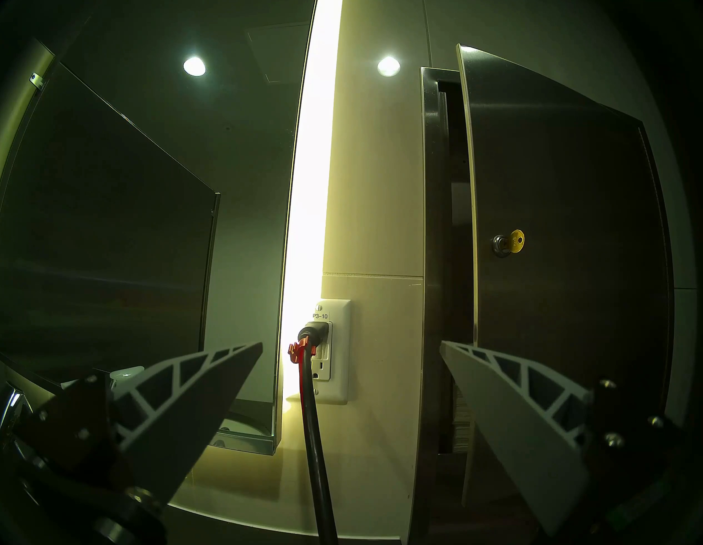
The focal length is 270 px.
distance camera pixel (531, 238)
[mm]
263 mm
Along the viewing direction, how far away is pixel (297, 504) in mm?
294 mm
Estimate how far pixel (250, 358) lies from pixel (356, 305) in the physical scene. [mm]
219 mm
